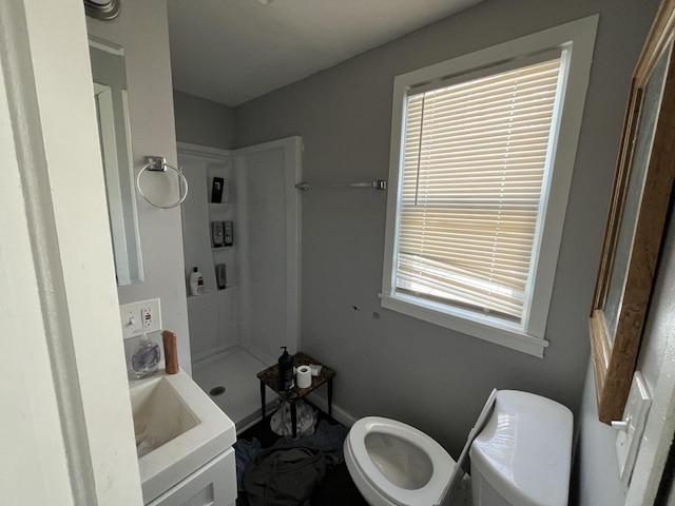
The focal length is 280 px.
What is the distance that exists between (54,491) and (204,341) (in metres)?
2.48

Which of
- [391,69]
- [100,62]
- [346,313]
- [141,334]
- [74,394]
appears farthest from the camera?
[346,313]

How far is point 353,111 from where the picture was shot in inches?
62.2

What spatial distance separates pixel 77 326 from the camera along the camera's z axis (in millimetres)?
329

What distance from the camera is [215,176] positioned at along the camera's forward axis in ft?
8.20

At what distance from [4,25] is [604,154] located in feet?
4.62

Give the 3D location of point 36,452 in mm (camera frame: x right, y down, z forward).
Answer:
(-330, 219, 302)

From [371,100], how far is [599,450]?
161cm

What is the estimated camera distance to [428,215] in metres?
1.40

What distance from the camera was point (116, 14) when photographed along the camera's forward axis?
941 mm

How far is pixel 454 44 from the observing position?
3.98 feet

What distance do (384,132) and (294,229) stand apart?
897 mm

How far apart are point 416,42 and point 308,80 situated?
0.75 m

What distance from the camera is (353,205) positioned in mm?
1641

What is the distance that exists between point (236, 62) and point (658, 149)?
6.36 ft

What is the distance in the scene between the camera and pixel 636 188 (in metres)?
0.58

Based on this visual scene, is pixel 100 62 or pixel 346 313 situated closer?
pixel 100 62

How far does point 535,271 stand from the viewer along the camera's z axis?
111 centimetres

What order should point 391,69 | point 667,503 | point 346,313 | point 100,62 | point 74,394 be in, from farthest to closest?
1. point 346,313
2. point 391,69
3. point 100,62
4. point 74,394
5. point 667,503

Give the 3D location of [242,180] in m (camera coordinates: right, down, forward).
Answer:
(-0.86, -0.65, 2.49)

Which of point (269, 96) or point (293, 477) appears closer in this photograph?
point (293, 477)

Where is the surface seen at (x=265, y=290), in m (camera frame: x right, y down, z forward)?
(-0.64, 0.33, 2.45)
